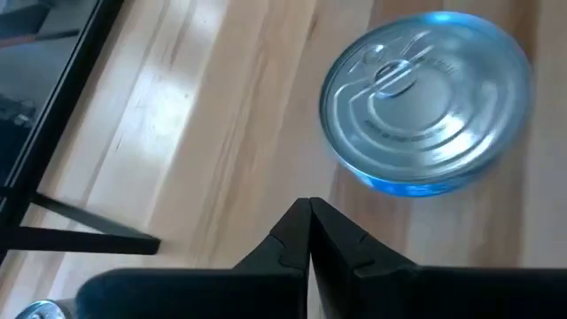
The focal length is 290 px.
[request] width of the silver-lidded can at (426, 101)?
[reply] Around 8.7 centimetres across.
